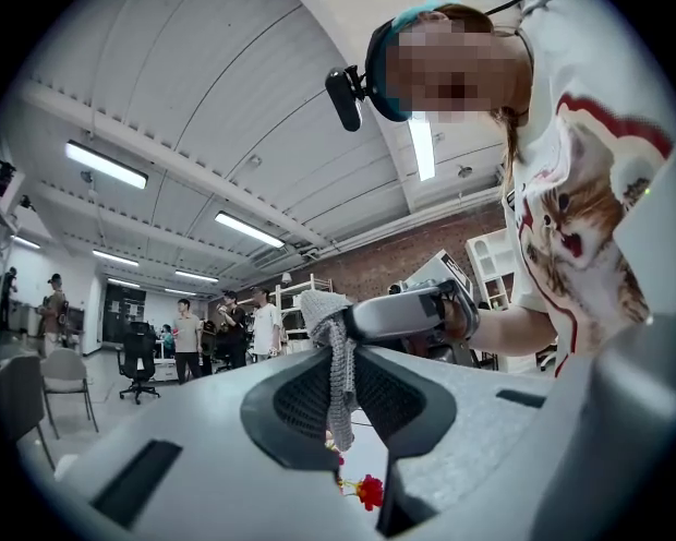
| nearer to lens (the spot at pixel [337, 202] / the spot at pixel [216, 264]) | The spot at pixel [337, 202]. |
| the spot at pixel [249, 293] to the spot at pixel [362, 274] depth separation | 5.5 ft. |
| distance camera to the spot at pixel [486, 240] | 6.6 ft. |
